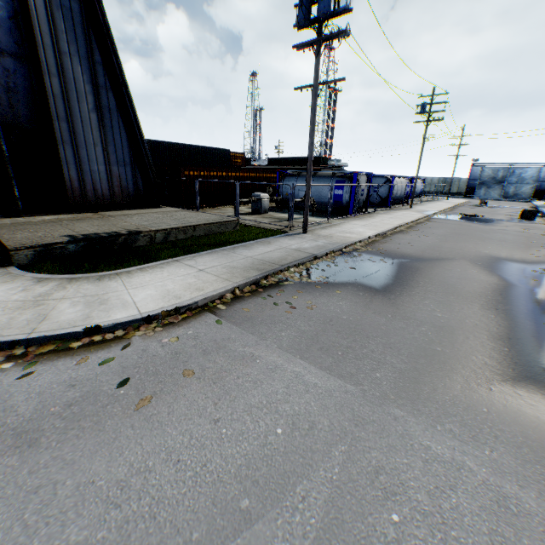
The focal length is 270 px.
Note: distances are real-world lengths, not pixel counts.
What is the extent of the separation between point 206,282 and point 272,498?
4.88m

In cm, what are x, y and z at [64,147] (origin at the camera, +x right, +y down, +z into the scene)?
(-949, -568, 1241)

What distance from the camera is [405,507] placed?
2.39m

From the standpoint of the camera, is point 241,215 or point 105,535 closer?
point 105,535

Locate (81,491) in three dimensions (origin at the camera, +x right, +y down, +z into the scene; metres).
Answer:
(-1.70, 1.95, 2.42)

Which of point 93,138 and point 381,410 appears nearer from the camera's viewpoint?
point 381,410

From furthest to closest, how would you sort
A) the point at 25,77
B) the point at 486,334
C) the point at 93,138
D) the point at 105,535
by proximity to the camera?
the point at 93,138 → the point at 25,77 → the point at 486,334 → the point at 105,535

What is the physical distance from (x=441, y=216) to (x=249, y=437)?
2496 centimetres

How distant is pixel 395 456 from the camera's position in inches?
111

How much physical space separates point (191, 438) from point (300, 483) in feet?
4.00

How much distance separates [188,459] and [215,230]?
1041 centimetres

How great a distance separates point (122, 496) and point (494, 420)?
4.11 meters

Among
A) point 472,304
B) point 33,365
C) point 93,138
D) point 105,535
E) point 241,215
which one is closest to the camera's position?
point 105,535

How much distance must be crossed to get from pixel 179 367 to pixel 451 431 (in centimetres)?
357

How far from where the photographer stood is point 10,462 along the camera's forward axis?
264cm

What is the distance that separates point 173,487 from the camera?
97.6 inches

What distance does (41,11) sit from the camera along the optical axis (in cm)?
1088

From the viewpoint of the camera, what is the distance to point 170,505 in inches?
92.3

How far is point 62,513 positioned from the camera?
2.27 m

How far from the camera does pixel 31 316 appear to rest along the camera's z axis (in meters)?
4.87

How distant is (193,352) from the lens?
14.3ft

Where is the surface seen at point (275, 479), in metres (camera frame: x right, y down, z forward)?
(0.03, 1.95, 2.57)

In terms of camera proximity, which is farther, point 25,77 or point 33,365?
point 25,77
